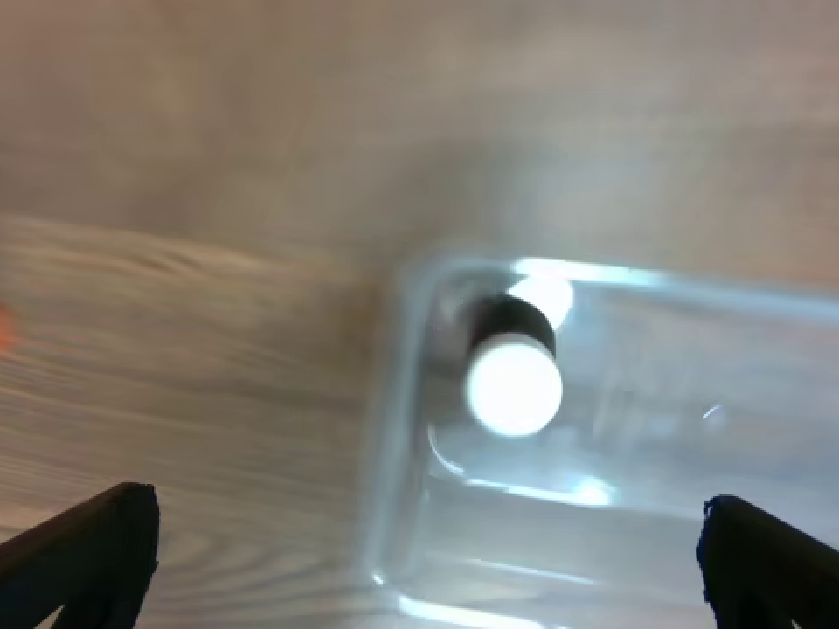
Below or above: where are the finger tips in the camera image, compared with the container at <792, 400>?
below
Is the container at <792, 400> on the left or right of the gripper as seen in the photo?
right
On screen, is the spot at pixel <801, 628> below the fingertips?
yes
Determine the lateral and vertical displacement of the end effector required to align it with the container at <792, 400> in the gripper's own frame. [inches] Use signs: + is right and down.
7.0, 3.3
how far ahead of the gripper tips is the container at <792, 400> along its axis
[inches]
6.2
